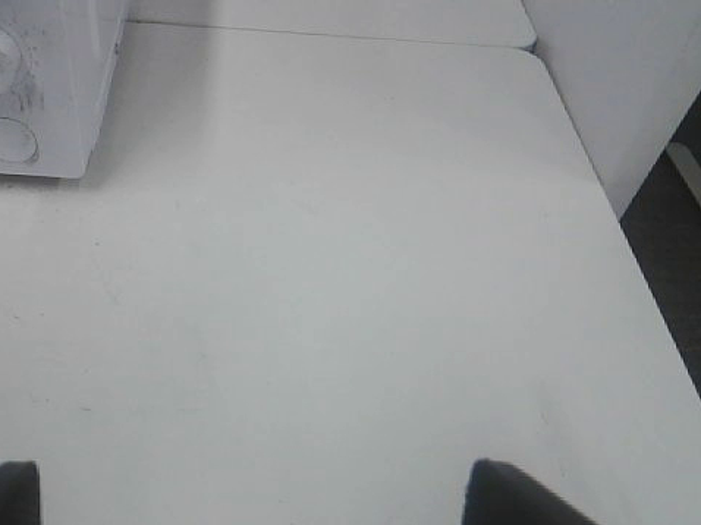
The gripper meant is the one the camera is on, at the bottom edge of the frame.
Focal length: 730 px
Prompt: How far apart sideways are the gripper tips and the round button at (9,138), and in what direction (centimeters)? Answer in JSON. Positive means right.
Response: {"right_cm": -15.2}

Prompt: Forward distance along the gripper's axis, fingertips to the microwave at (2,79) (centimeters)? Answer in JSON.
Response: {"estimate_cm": 35.4}

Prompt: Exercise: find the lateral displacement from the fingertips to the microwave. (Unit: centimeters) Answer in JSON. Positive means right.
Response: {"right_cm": -14.0}

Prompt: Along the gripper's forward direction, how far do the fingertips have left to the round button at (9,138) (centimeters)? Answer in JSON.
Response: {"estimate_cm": 39.4}

